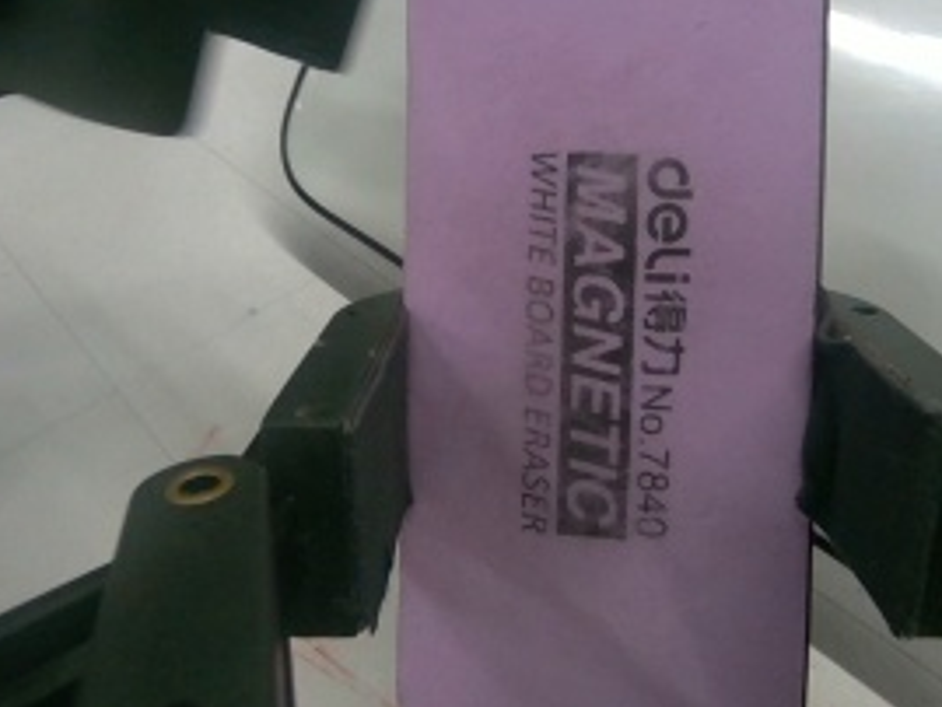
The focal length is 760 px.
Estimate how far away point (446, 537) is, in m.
0.089
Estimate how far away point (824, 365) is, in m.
0.080
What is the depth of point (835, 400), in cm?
7.9
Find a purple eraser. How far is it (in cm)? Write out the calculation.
Pixel: (614, 12)
Edge pixels: (409, 301), (812, 307)
Size in pixels = sqrt((812 - 409)^2 + (307 - 301)^2) = 403 px
Real size ≈ 4.3 cm
Distance from the camera = focal length * real size / size in pixels = 760 * 4.3 / 403 = 8.1 cm
